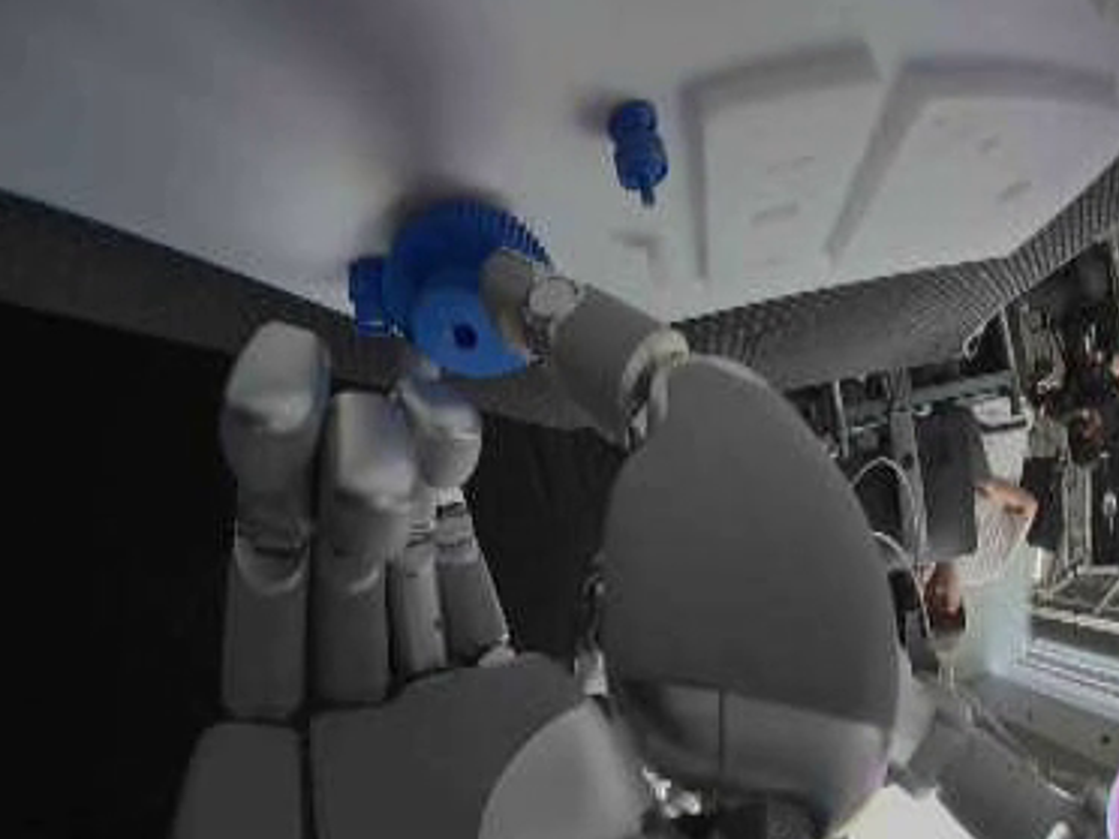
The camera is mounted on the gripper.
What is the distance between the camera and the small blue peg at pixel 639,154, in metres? 0.089 metres
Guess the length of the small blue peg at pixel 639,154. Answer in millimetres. 24 millimetres
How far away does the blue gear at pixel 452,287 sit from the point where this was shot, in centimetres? 11.7 centimetres
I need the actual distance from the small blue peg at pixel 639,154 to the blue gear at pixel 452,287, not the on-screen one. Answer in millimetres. 60 millimetres
